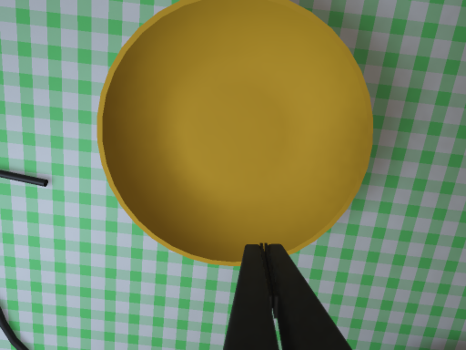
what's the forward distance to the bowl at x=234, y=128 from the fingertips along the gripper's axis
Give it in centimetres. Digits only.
8.1
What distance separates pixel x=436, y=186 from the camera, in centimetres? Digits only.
21.4
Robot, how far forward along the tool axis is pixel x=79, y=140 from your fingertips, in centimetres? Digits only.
8.6
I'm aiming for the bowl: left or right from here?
left
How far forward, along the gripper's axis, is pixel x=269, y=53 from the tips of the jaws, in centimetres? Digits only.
7.3
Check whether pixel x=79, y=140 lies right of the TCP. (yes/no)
no
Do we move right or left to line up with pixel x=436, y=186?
right
